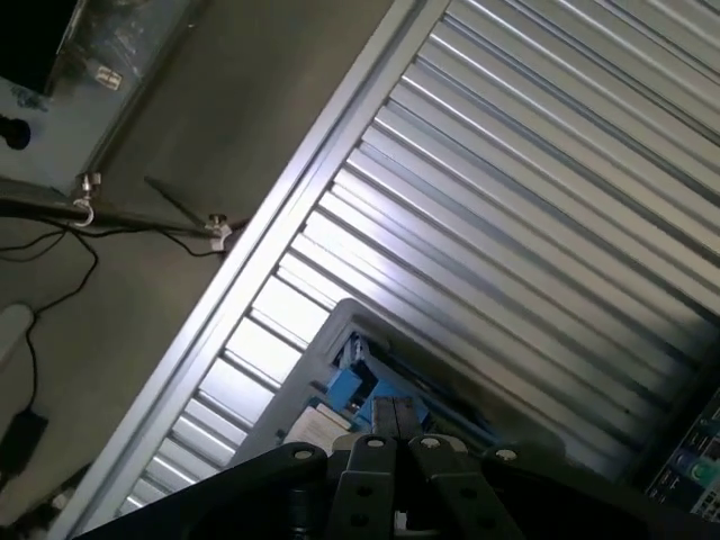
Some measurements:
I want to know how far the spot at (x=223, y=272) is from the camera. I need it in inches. 13.7 in.
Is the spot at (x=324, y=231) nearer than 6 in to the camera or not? No.
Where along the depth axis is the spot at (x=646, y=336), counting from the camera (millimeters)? 347 mm.
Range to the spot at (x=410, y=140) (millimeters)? 348 mm.
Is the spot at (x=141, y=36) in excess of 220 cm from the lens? No.
